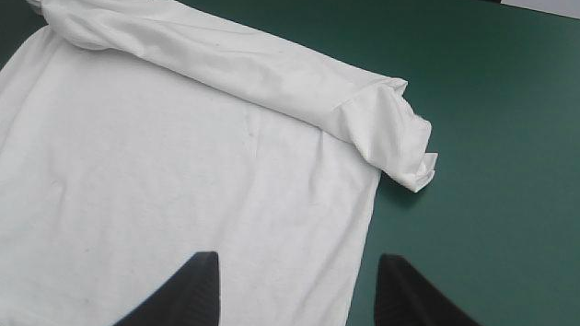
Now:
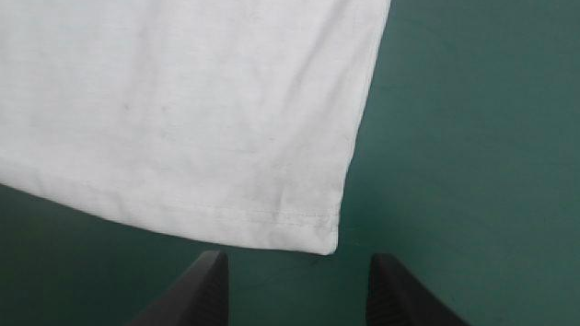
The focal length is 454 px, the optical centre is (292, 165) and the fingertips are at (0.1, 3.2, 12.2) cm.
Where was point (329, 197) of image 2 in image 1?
out of view
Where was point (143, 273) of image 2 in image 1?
out of view
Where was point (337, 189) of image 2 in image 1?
out of view
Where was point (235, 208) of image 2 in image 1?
out of view
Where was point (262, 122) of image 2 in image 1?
out of view
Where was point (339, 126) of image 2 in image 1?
out of view
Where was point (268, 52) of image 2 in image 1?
[284, 284]
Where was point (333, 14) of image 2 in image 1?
[326, 264]
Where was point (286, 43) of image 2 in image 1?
[296, 279]
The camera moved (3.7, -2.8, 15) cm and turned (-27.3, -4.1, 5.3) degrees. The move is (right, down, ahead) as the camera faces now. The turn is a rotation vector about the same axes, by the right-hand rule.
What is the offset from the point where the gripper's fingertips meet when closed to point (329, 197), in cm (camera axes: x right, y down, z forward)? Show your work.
Match in image 1: out of view, so can't triangulate
Depth by eye ≈ 24.7 cm
Right of the camera = (x - centre x) × depth / focal length = (329 - 292) × 24.7 / 454 = 2.0 cm
Down from the camera = (y - centre y) × depth / focal length = (197 - 165) × 24.7 / 454 = 1.7 cm
From the fingertips = (right, down, depth) - fingertips = (2.0, 1.7, 24.7) - (0.1, 3.2, 12.2) = (1.9, -1.5, 12.5) cm
Between the fingers? no
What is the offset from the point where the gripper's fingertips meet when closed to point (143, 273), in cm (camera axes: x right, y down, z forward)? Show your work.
Match in image 1: out of view, so can't triangulate
Depth by eye ≈ 26.4 cm
Right of the camera = (x - centre x) × depth / focal length = (143 - 292) × 26.4 / 454 = -8.7 cm
Down from the camera = (y - centre y) × depth / focal length = (273 - 165) × 26.4 / 454 = 6.3 cm
From the fingertips = (right, down, depth) - fingertips = (-8.7, 6.3, 26.4) - (0.1, 3.2, 12.2) = (-8.8, 3.1, 14.2) cm
Between the fingers? no
